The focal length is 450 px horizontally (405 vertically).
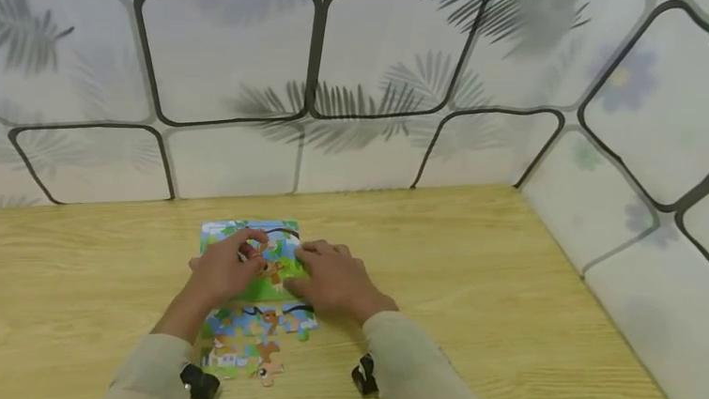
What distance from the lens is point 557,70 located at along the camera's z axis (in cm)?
64.2

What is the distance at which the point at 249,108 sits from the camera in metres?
0.559

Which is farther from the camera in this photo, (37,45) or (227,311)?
(227,311)

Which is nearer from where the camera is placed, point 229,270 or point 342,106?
point 229,270

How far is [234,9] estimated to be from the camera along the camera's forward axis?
446 millimetres

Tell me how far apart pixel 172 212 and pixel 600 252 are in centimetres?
61.0

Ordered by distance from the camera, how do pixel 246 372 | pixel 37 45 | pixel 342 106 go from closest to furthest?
1. pixel 37 45
2. pixel 246 372
3. pixel 342 106

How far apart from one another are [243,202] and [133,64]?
311 mm

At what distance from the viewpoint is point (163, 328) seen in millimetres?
442

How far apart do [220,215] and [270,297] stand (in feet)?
0.557

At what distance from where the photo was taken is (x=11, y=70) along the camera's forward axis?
42.9 centimetres

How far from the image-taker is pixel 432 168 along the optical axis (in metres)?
0.768

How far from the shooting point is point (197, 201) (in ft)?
2.290

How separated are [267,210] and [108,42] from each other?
14.26 inches

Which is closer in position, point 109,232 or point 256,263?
point 256,263

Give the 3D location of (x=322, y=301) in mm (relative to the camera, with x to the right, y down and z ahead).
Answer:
(-39, 137, 553)

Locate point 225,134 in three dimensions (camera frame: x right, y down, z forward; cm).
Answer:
(-17.2, -9.7, 58.6)

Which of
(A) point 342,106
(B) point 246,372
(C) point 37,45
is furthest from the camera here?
(A) point 342,106

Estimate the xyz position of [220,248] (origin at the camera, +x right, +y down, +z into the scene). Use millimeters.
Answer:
(-163, 68, 540)

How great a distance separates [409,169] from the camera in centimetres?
74.1

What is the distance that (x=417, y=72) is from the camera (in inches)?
23.00

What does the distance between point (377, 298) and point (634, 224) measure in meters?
0.339

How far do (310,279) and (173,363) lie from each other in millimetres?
202
